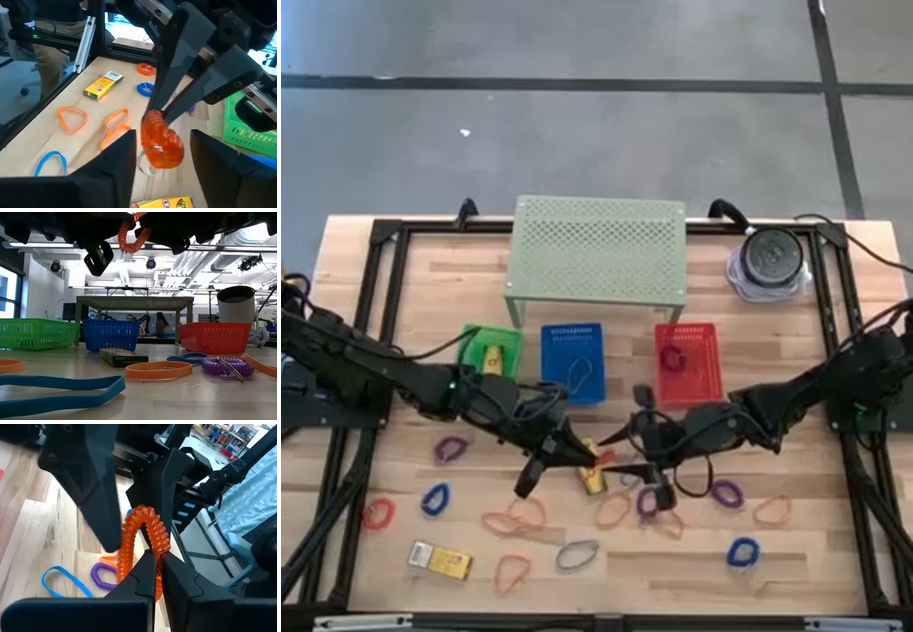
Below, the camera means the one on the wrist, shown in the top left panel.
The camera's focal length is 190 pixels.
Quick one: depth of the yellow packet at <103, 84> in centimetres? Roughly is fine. 41 cm
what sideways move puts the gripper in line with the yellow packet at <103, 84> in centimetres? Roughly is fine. Left: 11 cm
